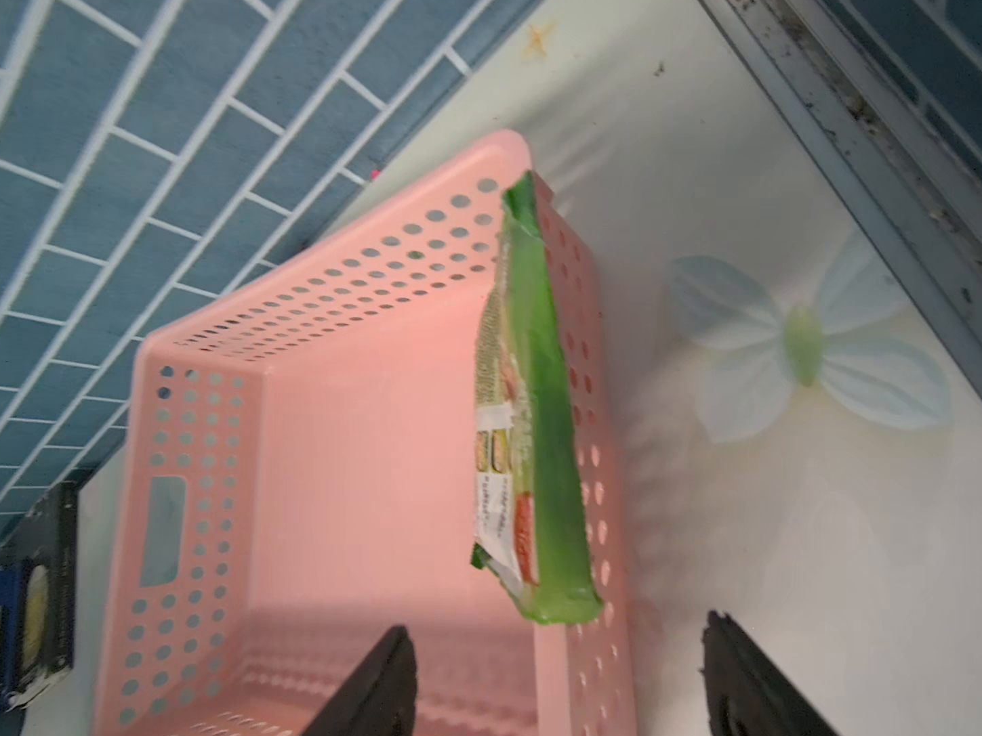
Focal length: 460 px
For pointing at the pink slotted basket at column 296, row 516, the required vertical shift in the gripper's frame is down.
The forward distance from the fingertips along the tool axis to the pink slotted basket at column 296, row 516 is 7.8 in.
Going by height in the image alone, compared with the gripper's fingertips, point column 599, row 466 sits higher.
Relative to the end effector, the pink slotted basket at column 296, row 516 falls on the left.
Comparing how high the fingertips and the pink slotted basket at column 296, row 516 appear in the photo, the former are lower.
